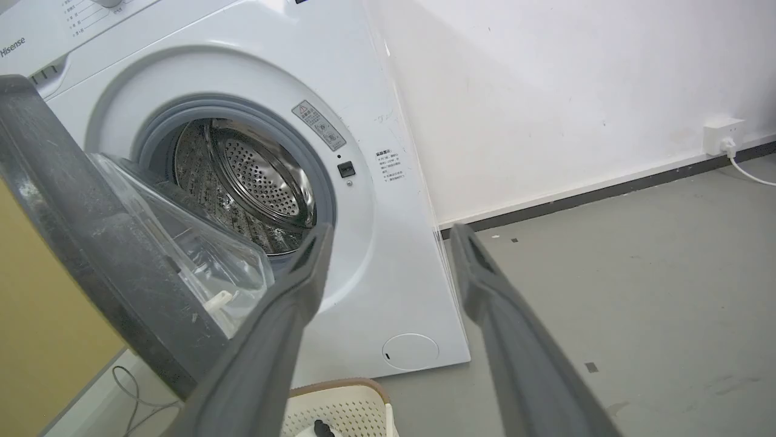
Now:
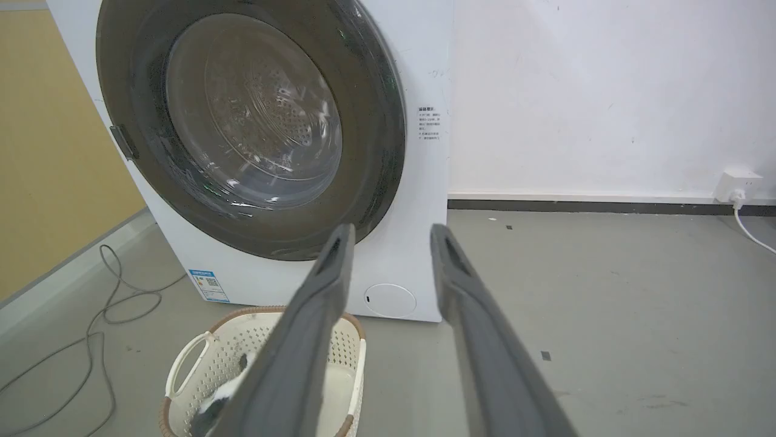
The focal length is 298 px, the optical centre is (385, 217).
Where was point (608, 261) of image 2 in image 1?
[624, 247]
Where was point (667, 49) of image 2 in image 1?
[603, 33]
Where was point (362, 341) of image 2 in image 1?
[388, 406]
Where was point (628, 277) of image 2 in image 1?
[650, 257]
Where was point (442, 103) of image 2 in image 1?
[396, 143]
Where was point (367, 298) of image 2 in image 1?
[387, 356]
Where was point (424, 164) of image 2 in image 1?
[398, 204]
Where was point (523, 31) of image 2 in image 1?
[464, 58]
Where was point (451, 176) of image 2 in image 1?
[442, 206]
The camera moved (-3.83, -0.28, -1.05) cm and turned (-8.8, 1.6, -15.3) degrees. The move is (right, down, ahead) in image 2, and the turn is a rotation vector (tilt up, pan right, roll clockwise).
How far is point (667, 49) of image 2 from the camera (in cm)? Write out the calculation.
Match in image 1: (603, 33)
Lens distortion: too large to triangulate
Estimated depth ≈ 71.9 cm
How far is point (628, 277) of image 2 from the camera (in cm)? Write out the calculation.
Match in image 1: (650, 257)
Lens distortion: too large to triangulate
Estimated depth ≈ 75.9 cm
